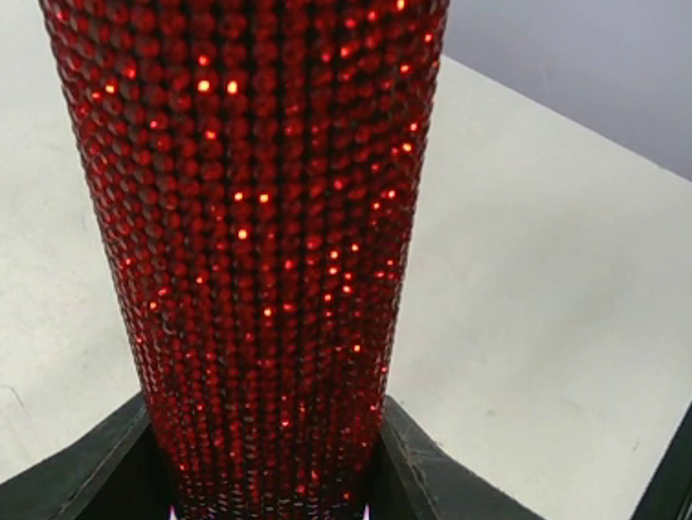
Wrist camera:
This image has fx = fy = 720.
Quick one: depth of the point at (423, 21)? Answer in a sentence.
The point at (423, 21) sits about 6.8 centimetres away.
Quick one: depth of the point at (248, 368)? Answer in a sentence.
The point at (248, 368) sits about 8.7 centimetres away.
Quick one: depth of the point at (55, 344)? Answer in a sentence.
The point at (55, 344) sits about 39.8 centimetres away.
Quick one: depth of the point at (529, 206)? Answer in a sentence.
The point at (529, 206) sits about 60.0 centimetres away.
